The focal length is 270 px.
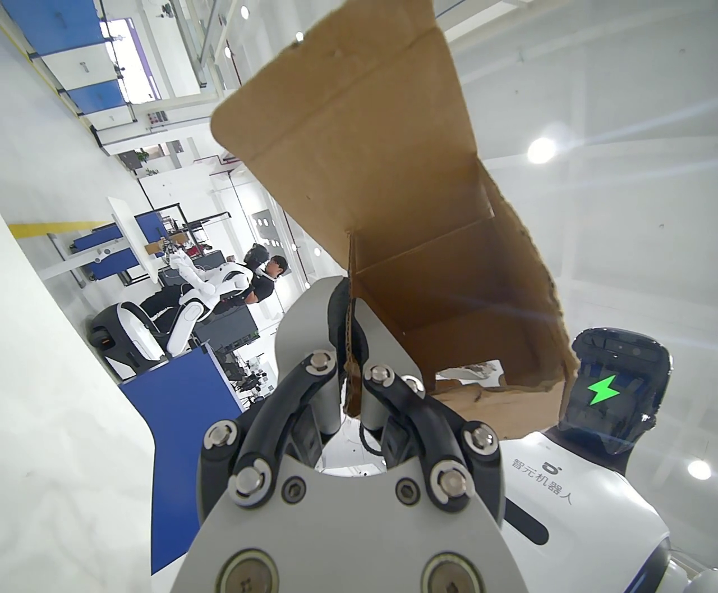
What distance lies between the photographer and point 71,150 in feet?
10.684

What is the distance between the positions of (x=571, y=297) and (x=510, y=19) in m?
3.964

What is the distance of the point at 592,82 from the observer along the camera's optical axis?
2.901 metres

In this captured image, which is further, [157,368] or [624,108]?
[624,108]

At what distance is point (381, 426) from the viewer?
8.6 cm

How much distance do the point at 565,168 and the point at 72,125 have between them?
7265mm

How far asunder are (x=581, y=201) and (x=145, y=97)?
789.6 cm

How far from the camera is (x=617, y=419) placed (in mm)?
432

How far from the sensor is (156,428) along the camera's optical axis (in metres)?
0.860

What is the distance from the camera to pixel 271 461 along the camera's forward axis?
0.063m

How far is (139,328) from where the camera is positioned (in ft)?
6.462

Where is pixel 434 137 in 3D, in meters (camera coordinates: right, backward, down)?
(0.032, -0.099, -0.062)

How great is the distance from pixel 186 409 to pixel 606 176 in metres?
4.878

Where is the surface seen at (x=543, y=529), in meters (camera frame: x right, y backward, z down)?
(0.237, -0.301, 0.275)

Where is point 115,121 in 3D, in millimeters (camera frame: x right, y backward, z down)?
(-4500, -4778, -3502)

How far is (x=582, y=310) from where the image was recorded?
409.4 cm

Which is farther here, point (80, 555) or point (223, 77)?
point (223, 77)

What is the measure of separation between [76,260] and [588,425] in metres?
2.460

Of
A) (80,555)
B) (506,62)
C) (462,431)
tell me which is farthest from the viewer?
(506,62)

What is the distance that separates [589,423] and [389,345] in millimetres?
574

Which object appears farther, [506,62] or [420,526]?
[506,62]

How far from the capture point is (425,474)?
0.061m

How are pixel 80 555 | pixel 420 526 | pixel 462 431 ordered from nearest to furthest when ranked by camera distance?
1. pixel 420 526
2. pixel 462 431
3. pixel 80 555
